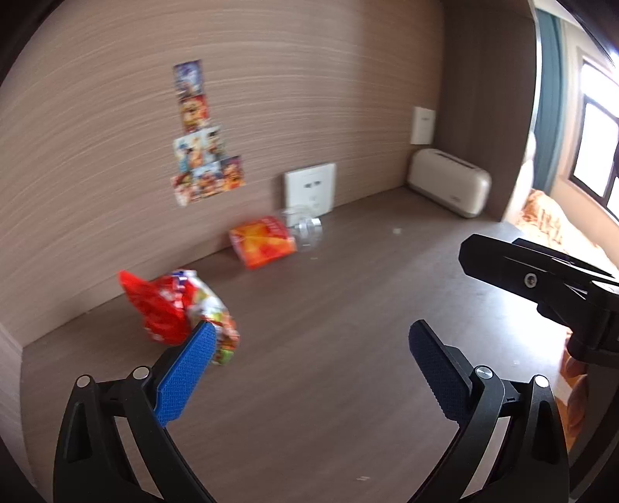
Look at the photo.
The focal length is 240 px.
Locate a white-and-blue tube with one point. The camera can't see the white-and-blue tube from here.
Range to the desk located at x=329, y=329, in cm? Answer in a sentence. From where the picture was taken, the desk located at x=329, y=329 is about 22.2 centimeters away.
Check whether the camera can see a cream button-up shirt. no
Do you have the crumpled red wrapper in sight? yes
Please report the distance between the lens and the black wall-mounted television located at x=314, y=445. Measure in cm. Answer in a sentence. I can't find the black wall-mounted television in this picture.
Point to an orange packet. x=263, y=241
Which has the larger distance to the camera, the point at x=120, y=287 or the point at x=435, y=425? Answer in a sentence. As for the point at x=120, y=287 and the point at x=435, y=425, the farther away is the point at x=120, y=287.
